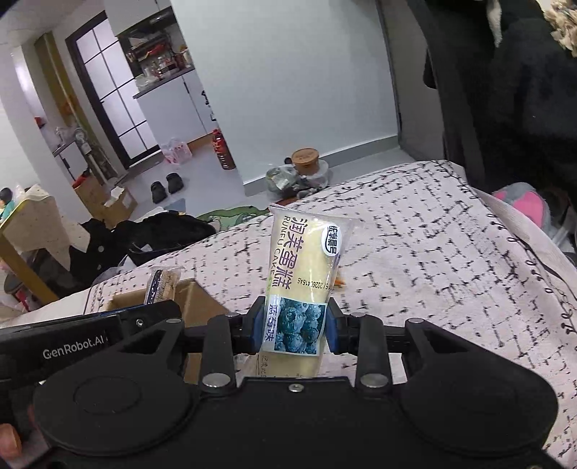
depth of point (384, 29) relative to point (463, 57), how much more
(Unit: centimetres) 74.1
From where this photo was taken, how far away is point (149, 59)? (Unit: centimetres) 201.3
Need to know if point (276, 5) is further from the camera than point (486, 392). yes
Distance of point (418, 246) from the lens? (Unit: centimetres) 32.5
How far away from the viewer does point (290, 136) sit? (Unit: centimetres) 134.4
